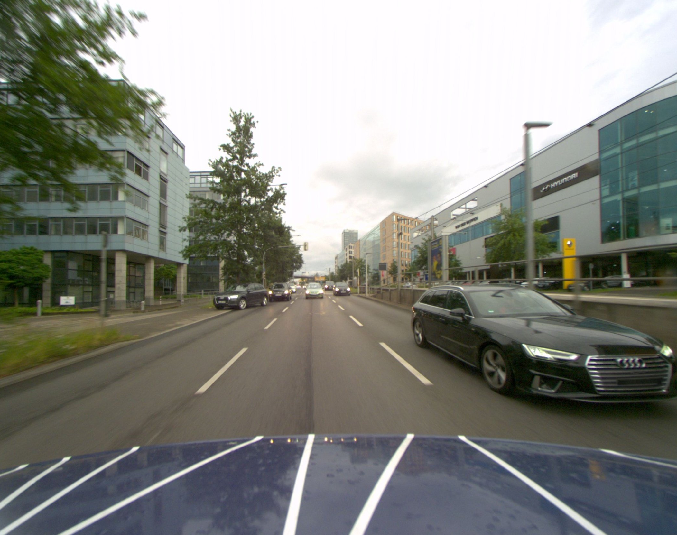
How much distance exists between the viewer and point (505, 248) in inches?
1502

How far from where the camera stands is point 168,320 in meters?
13.3

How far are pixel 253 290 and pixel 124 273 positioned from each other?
61.2 ft

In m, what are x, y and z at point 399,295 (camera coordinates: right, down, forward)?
(3.59, 1.77, 18.05)

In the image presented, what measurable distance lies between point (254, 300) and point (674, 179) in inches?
1744

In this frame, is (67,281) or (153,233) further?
(153,233)

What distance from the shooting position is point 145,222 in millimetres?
30672

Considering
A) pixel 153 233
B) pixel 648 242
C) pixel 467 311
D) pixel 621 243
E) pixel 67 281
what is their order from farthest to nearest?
pixel 621 243 > pixel 648 242 > pixel 153 233 > pixel 67 281 > pixel 467 311

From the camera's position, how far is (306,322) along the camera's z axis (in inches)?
478

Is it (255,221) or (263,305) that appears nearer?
(263,305)

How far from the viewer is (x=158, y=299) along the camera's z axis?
1595 inches

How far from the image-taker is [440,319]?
581cm

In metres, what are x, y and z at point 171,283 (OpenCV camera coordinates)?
(-34.09, 3.31, 56.33)

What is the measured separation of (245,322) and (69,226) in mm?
32655

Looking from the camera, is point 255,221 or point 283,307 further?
point 255,221

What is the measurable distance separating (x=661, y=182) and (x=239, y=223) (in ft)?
144

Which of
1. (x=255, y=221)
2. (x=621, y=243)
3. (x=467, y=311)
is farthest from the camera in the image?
(x=621, y=243)

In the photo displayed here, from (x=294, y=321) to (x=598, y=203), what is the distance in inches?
1780

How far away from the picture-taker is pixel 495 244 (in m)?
40.1

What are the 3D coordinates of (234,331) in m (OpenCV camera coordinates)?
(-3.76, 2.31, 9.99)

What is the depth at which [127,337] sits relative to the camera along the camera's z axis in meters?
8.72

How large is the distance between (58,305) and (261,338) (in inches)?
1249

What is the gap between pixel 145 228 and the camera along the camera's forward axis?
101ft
